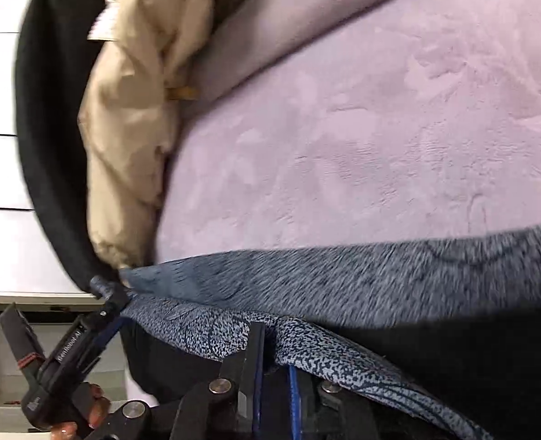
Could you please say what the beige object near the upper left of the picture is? It is a crumpled piece of beige fabric, possibly a garment.
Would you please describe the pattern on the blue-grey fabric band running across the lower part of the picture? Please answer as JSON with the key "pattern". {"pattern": "speckled"}
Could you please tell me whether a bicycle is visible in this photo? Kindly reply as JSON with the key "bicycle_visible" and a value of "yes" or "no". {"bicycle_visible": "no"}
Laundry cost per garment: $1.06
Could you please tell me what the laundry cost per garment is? The laundry cost per garment is $1.06.
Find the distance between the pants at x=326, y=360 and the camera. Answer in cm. Its depth is about 8.3 cm.
